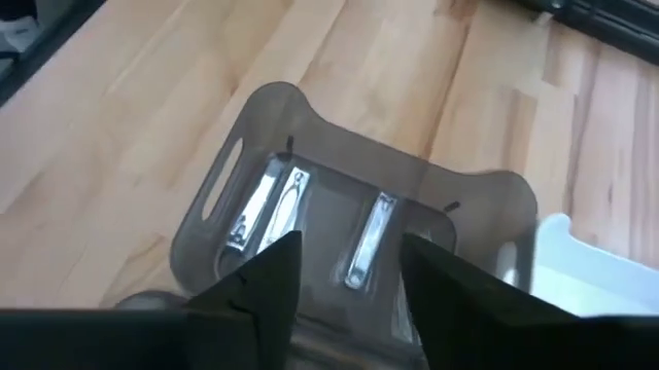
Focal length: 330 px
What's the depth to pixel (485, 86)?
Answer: ~356 millimeters
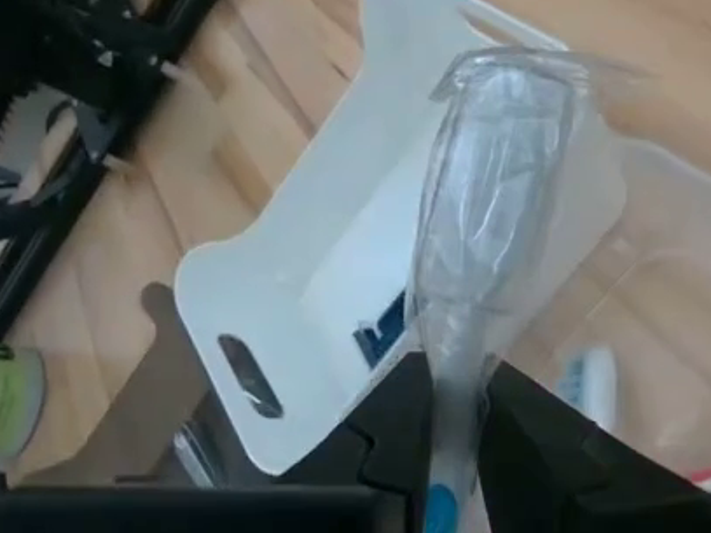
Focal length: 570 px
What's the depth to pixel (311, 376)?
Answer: ~301 millimeters
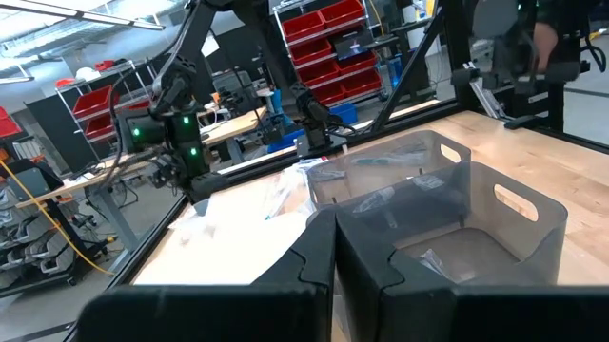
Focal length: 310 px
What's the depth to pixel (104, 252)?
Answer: ~2961 millimeters
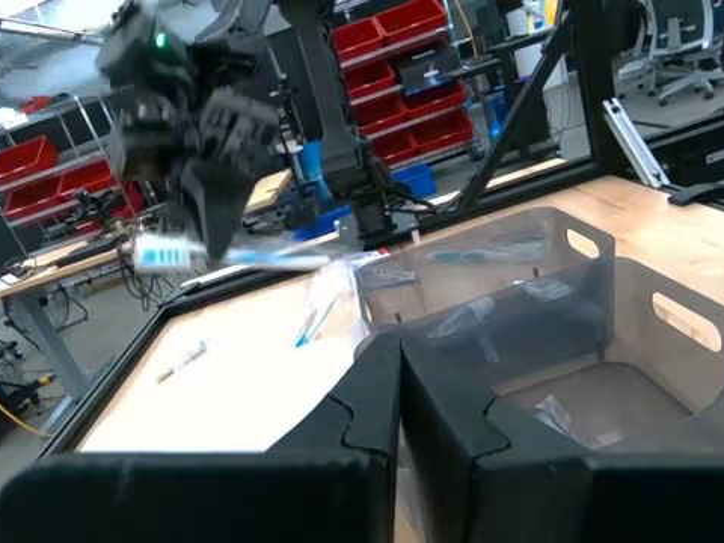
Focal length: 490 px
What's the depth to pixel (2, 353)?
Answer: ~3054 millimeters
